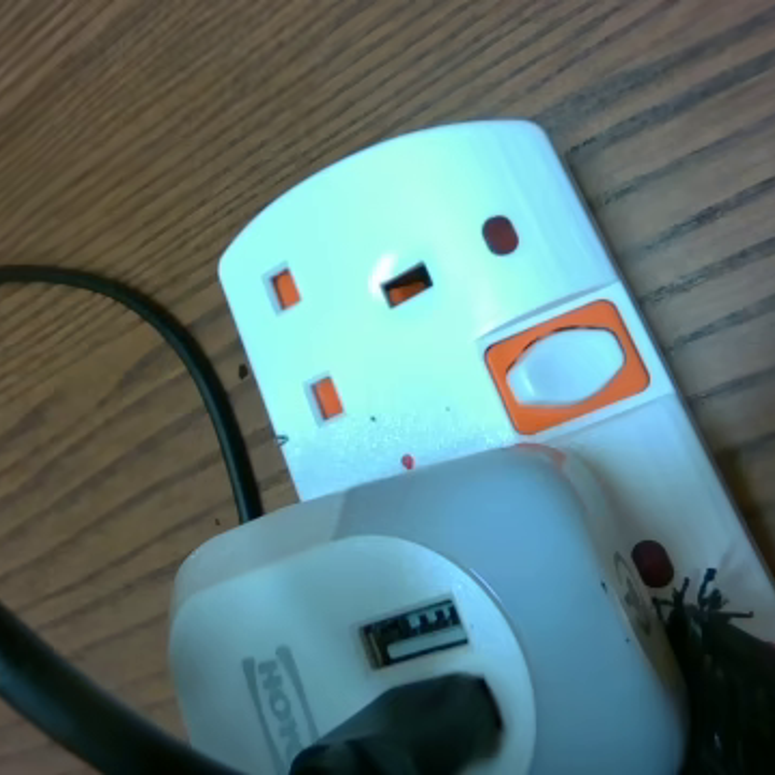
Operator: Find: distance between gripper tips and the white USB adapter located at x=351, y=614. Measure in centimetres.
Robot: 1.2 centimetres
Operator: How far sideways, vertically and forward or back is the socket located at x=416, y=240 from the tool tip?
A. right by 1.5 centimetres; down by 4.4 centimetres; forward by 4.5 centimetres
B. right by 1.5 centimetres; up by 4.4 centimetres; forward by 4.5 centimetres
Robot: B
Operator: Is the orange switch located at x=567, y=367 less than 10 centimetres away from the gripper tips or not?
A. No
B. Yes
Robot: B
